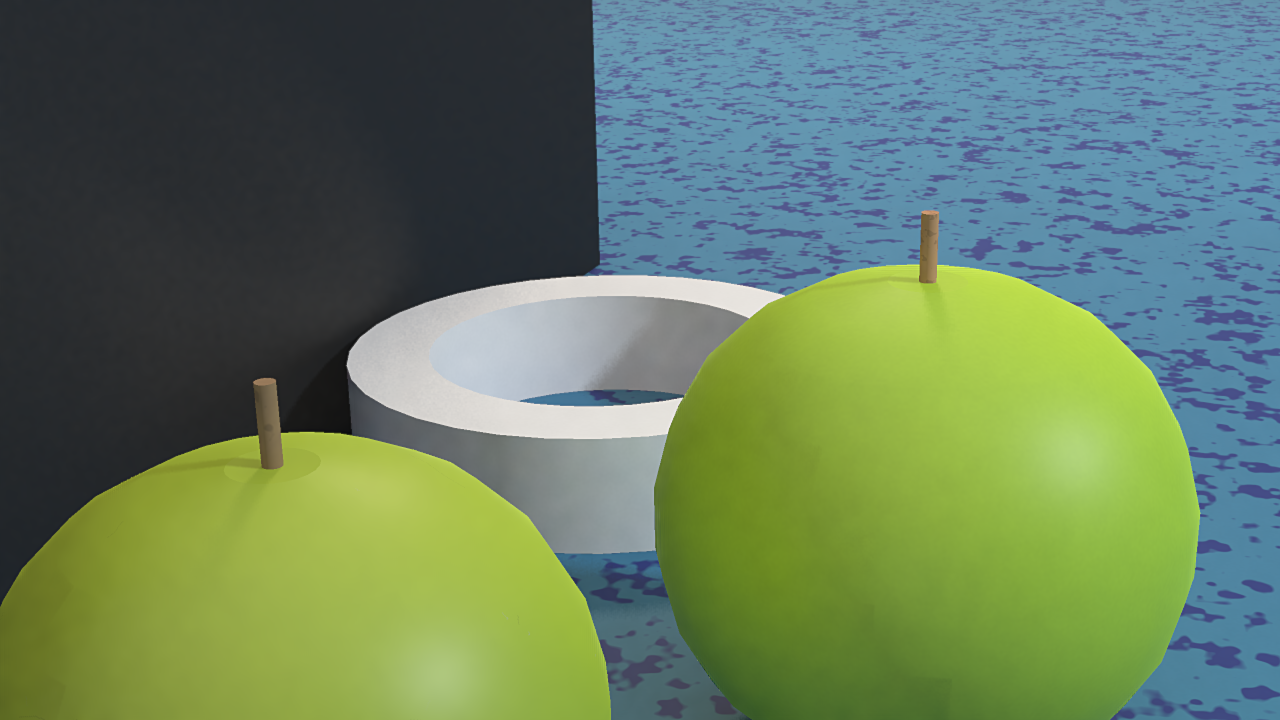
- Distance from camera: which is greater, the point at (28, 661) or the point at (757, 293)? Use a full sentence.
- Measured from the camera, the farther of the point at (28, 661) and the point at (757, 293) is the point at (757, 293).
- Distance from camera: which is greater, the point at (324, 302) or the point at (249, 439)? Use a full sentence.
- Measured from the camera, the farther of the point at (324, 302) and the point at (249, 439) is the point at (324, 302).
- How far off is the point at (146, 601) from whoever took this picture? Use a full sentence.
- Looking through the camera, the point at (146, 601) is about 18.1 centimetres away.
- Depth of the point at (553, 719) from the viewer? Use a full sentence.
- The z-distance from the camera to the point at (553, 719) is 19.1 centimetres.
